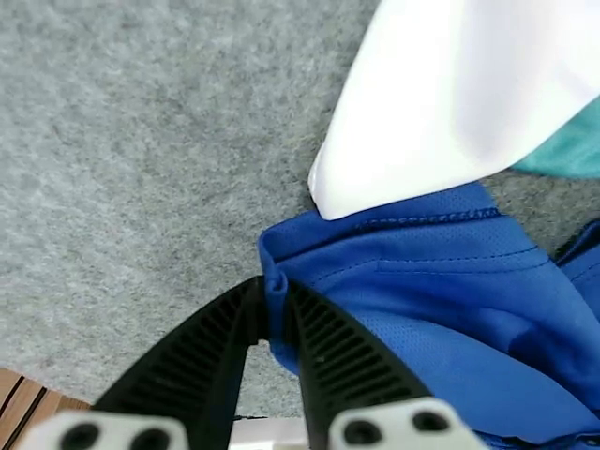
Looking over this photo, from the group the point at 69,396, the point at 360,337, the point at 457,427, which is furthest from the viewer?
the point at 69,396

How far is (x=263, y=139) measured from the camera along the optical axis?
0.437ft

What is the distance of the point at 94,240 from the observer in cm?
15.6

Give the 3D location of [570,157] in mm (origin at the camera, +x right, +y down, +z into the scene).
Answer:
(79, -18, 120)

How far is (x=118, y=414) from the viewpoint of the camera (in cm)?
7.5

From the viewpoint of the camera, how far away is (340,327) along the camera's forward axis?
0.336 feet

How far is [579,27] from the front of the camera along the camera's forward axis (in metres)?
0.097

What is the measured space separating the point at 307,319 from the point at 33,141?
0.099 m

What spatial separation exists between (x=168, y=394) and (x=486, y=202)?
0.359 ft

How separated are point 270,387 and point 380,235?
119 mm

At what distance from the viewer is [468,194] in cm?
13.6

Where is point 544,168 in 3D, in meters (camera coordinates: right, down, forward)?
(0.074, -0.015, 0.124)

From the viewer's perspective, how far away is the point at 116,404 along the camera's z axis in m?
0.079

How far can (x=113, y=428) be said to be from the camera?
0.071m

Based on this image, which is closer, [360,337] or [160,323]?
[360,337]

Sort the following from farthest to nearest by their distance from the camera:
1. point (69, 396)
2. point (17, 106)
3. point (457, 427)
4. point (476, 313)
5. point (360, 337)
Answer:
point (69, 396) > point (476, 313) > point (17, 106) > point (360, 337) > point (457, 427)

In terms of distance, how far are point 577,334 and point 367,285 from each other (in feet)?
0.246

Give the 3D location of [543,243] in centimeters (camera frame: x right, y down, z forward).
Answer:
(9.9, 0.9, 16.7)

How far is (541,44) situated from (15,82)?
13.6 centimetres

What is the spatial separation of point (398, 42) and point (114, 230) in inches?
4.44

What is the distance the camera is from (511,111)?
10.6 centimetres

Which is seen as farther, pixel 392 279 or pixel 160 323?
pixel 160 323

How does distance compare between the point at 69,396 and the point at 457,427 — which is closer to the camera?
the point at 457,427
